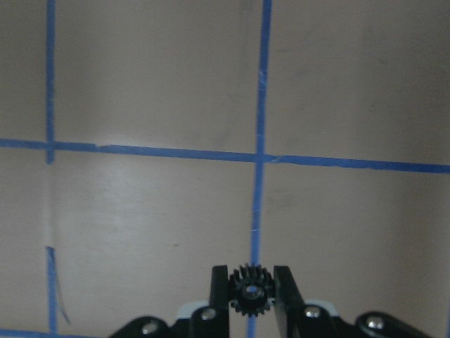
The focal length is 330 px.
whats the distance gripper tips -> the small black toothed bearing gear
23 millimetres
